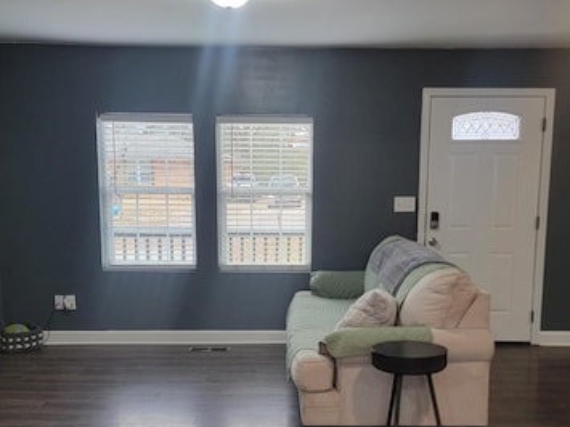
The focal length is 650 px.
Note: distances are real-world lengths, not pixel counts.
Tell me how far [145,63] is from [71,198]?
1256 millimetres

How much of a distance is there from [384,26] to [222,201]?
1.90 m

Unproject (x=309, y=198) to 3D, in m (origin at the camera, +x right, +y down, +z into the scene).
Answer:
(0.20, -0.12, 5.48)

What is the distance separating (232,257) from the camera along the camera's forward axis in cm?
550

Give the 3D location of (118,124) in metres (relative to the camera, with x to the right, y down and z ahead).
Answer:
(-1.37, -0.72, 5.48)

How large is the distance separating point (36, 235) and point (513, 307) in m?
4.05

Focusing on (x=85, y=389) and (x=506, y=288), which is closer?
(x=85, y=389)

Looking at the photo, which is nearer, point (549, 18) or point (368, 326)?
point (368, 326)

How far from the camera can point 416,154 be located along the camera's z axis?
213 inches

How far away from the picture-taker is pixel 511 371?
4.65 m

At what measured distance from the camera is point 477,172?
5383 millimetres

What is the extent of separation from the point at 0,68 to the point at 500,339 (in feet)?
15.3

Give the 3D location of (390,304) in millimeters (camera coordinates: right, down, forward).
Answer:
(565, 486, 3420)

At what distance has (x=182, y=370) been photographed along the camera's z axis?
15.3ft

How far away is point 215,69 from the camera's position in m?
5.41

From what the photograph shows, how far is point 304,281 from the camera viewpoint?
5479 millimetres

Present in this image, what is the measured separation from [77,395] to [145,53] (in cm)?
277

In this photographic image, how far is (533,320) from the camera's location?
5.39 metres

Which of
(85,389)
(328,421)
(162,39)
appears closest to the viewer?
(328,421)

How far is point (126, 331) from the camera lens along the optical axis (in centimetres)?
548

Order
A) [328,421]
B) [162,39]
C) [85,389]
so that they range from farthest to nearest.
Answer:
[162,39] > [85,389] > [328,421]

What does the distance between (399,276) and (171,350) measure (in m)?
2.20

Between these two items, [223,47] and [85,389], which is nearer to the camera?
[85,389]
